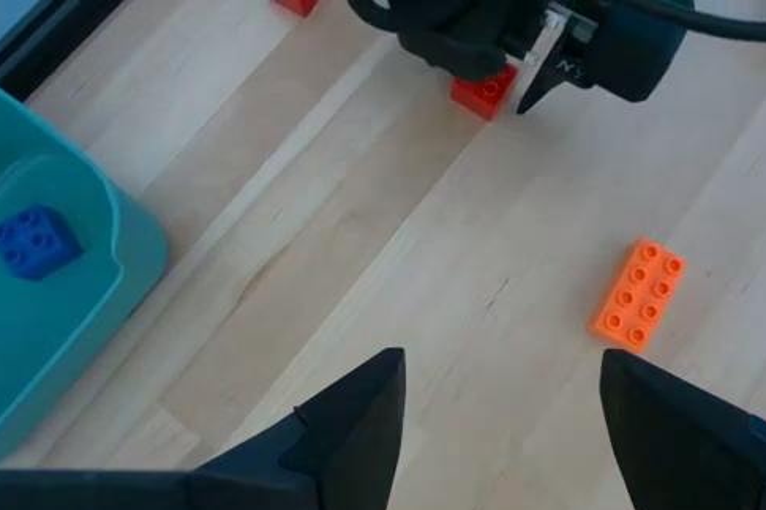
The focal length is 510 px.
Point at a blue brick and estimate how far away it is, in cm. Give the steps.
Position in the image: (33, 242)
Opposite edges: (19, 214), (51, 272)
Span in the image = √((51 − 19)² + (272 − 214)²) = 66 px
Actual span ≈ 3.6 cm
Distance from the camera = focal length × actual span / span in the image = 510 × 3.6 / 66 = 27.8 cm
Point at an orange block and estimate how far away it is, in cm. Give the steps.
Position in the image: (630, 310)
Opposite edges: (613, 282), (663, 308)
Span in the image = √((663 − 613)² + (308 − 282)²) = 56 px
Actual span ≈ 3.3 cm
Distance from the camera = focal length × actual span / span in the image = 510 × 3.3 / 56 = 30.1 cm
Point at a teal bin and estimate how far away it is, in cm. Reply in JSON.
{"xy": [27, 329], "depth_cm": 30.3}
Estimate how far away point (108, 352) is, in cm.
30.4
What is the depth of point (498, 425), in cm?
30.9
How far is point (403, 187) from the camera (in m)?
0.327
